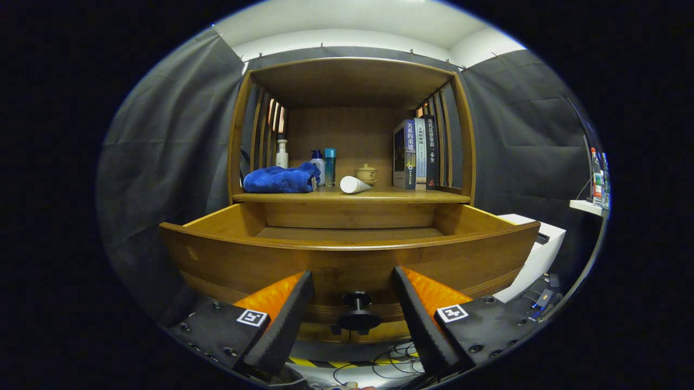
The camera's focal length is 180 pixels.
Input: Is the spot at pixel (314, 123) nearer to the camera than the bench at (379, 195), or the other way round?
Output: The bench at (379, 195) is nearer the lens.
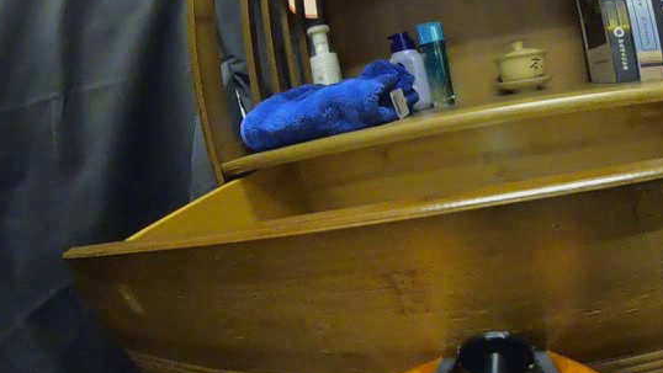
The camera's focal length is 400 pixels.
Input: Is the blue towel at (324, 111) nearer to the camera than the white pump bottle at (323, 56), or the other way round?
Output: The blue towel is nearer the lens.
